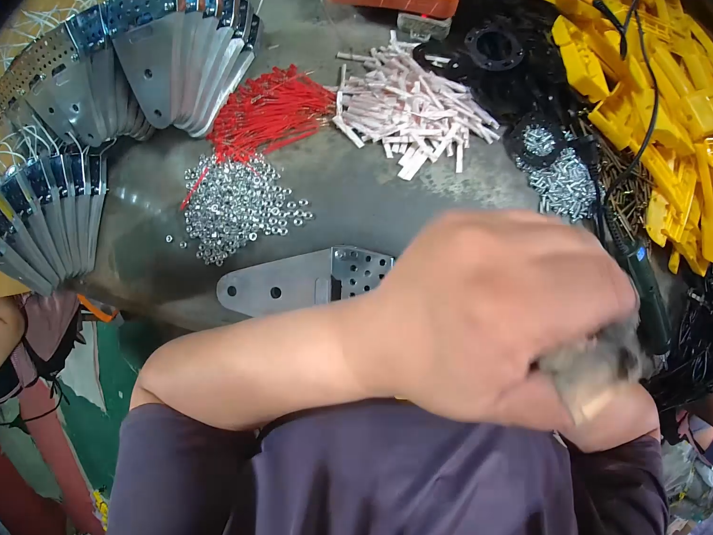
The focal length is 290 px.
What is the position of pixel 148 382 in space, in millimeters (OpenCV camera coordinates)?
(-170, 90, 178)

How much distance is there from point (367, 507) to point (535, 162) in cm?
30.7

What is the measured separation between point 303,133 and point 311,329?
0.181 meters

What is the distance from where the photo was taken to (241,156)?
23.0 centimetres

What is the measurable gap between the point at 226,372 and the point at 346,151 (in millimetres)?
196

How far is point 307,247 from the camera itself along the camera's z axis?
0.241m

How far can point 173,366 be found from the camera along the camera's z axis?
171 mm

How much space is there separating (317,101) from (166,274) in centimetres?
21.3

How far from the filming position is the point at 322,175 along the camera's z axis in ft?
0.783

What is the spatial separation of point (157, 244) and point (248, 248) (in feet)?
0.340

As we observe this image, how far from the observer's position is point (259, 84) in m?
0.219

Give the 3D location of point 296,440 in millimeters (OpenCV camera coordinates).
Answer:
(-40, 113, 164)

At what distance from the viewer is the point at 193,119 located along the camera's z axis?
20.2cm

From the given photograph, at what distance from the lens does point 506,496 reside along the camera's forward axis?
0.393 ft

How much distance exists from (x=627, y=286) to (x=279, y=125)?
0.838 ft

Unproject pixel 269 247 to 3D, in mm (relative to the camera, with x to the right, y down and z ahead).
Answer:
(-74, -17, 239)

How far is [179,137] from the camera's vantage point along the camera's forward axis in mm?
233

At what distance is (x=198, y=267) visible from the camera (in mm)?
240
